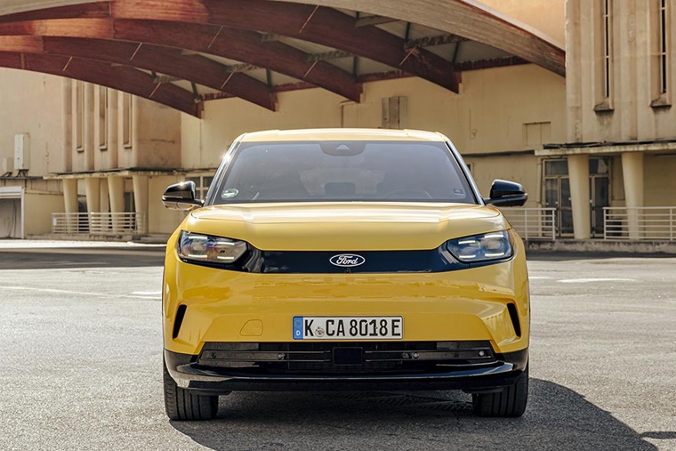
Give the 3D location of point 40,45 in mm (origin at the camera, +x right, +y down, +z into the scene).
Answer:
(-11681, -7054, 41969)

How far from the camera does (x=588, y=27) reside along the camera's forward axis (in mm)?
34594

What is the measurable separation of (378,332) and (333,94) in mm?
44446

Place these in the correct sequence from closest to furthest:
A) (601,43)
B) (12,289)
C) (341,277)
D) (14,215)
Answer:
(341,277), (12,289), (601,43), (14,215)

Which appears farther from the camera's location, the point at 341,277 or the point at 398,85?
the point at 398,85

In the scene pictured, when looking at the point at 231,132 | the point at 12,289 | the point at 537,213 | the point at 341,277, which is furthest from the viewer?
the point at 231,132

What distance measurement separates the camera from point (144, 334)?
32.2 ft

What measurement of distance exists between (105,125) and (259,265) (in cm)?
5352

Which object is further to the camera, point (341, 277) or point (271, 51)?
point (271, 51)

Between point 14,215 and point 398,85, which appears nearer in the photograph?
point 398,85

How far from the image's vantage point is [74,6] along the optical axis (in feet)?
115

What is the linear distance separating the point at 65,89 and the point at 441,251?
57.8 m

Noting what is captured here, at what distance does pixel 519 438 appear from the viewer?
5.07 metres

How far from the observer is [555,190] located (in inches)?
1614

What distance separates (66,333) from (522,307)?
5885 mm

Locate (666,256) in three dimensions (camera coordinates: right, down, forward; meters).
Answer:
(8.50, 0.81, 27.66)

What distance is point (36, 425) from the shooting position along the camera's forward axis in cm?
546

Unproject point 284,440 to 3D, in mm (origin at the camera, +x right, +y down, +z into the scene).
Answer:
(-254, 1015, 5043)

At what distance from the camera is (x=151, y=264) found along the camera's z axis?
2494cm

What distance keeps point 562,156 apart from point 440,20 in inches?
281

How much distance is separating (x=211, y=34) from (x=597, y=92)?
15.0m

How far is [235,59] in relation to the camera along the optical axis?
42.6m

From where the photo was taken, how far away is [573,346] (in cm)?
880
